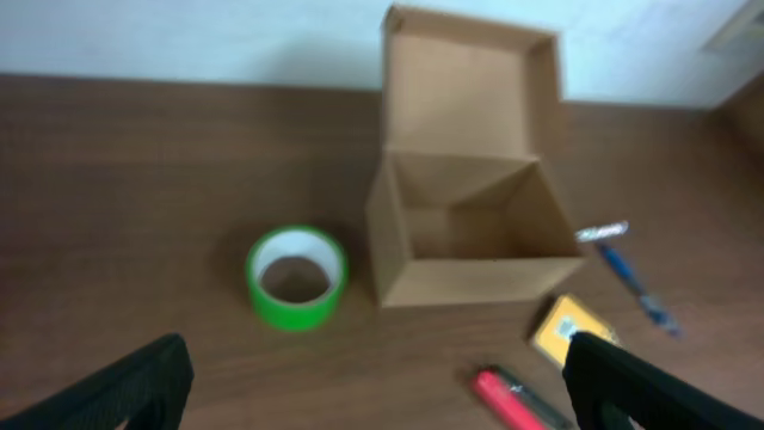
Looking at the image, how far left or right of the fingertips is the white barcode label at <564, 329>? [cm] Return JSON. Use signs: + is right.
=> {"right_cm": 20}
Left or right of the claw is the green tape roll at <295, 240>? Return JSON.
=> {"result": "left"}
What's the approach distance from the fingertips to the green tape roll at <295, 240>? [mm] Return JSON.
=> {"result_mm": 271}
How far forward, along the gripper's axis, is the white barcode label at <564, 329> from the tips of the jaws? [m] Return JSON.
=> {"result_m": 0.26}
